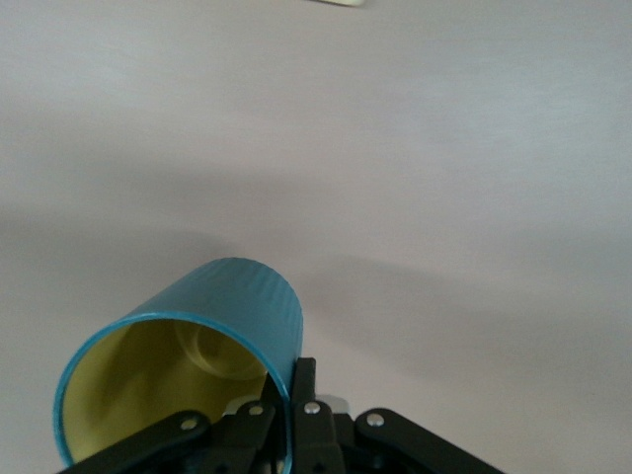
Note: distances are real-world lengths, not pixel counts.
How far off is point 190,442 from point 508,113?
294 mm

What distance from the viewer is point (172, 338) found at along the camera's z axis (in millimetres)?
216

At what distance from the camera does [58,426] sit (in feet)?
0.450

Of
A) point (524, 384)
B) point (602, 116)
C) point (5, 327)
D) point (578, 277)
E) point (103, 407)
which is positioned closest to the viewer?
point (103, 407)

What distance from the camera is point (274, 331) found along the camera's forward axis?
15.3 centimetres

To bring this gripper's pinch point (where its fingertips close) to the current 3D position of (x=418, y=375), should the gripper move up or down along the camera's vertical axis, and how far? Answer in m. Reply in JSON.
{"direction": "down", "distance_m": 0.062}

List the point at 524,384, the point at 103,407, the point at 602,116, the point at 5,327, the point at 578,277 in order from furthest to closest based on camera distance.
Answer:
the point at 5,327
the point at 524,384
the point at 578,277
the point at 602,116
the point at 103,407

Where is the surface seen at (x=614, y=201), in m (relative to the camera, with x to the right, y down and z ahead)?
(0.227, -0.028, 0.291)

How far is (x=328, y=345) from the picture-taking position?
0.340m

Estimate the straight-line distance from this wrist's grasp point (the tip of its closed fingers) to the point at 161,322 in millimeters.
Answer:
88

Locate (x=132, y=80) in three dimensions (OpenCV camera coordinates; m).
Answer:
(-0.148, -0.126, 0.302)

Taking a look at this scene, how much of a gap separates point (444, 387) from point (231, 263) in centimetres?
24.0

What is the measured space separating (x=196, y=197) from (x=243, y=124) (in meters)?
0.073

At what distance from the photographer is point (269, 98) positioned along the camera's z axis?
298 millimetres

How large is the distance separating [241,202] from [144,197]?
8.4 cm

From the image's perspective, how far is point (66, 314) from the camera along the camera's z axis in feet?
1.158

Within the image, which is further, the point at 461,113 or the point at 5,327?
the point at 5,327

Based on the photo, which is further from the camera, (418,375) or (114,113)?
(418,375)

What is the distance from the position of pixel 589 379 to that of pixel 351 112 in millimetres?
302

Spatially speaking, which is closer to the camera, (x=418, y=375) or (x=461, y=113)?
(x=461, y=113)

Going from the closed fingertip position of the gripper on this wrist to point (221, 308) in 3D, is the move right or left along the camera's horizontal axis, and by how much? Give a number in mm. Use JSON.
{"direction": "left", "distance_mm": 25}

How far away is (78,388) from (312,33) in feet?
0.878

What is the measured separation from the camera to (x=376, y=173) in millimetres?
303

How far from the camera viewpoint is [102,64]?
30.0 centimetres

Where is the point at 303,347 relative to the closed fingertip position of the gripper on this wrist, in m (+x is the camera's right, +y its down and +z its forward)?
(-0.002, 0.037, 0.178)

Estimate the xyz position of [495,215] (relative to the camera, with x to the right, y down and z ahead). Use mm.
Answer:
(140, -18, 302)

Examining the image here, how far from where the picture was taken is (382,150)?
299mm
